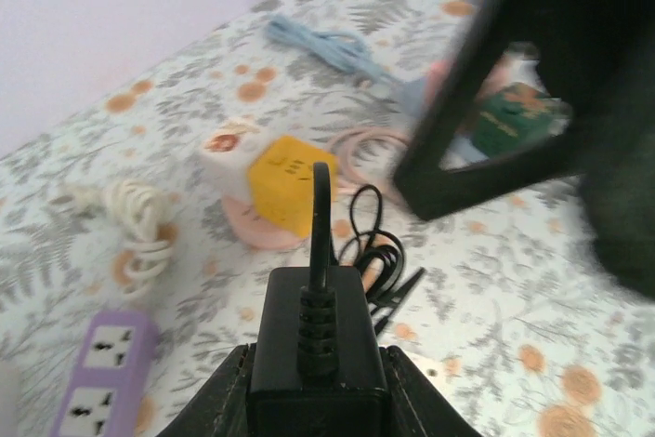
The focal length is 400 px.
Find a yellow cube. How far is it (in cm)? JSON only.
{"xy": [282, 169], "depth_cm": 34.6}
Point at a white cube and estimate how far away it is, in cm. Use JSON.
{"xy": [230, 151], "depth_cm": 36.2}
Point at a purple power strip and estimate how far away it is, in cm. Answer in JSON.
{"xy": [101, 402], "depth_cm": 30.3}
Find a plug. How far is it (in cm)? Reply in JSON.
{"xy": [304, 413], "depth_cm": 6.9}
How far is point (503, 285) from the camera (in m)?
0.371
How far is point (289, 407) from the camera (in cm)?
6.8
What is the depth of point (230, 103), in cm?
53.4
